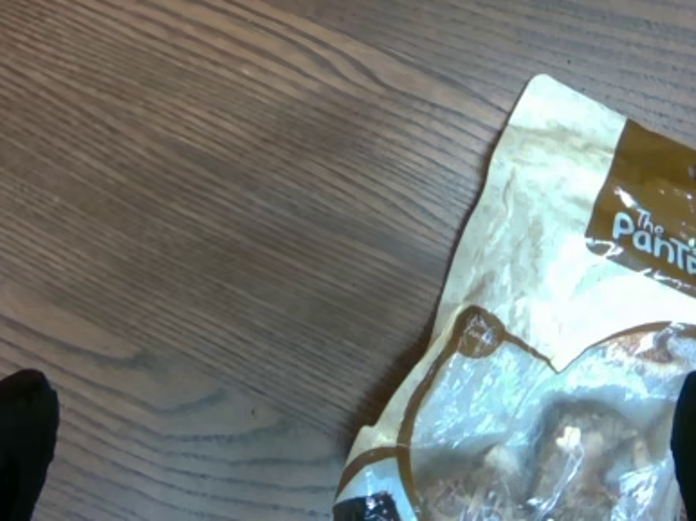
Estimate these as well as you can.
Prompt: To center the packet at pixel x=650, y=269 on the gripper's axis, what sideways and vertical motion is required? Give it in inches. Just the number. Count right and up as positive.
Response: [4.3, -1.9]

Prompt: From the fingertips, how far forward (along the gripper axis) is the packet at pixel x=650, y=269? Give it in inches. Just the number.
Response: 4.5

